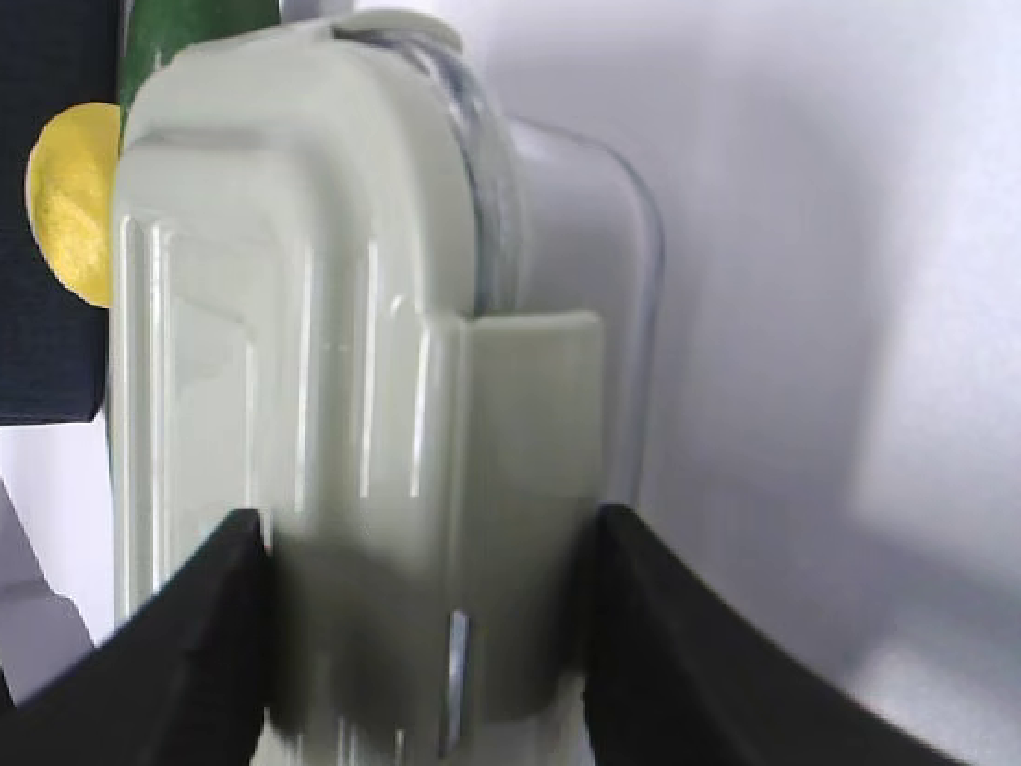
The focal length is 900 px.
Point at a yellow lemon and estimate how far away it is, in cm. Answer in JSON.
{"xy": [74, 154], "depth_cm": 26.6}
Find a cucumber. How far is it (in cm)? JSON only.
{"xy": [185, 6], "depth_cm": 20.2}
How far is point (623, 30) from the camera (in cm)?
14.0
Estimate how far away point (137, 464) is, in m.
0.159
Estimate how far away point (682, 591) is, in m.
0.093
